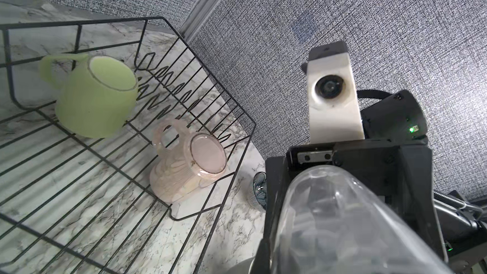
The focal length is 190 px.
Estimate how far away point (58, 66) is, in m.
0.33
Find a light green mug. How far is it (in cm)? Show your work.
Location: (95, 104)
Edge pixels: (88, 55), (89, 137)
Size in pixels = √((89 − 88)² + (137 − 55)²) = 82 px
Actual size ≈ 11.4 cm
Distance = focal length × actual size ÷ size in pixels = 190 × 11.4 ÷ 82 = 26.4 cm
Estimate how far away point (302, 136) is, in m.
0.72
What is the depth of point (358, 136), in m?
0.17
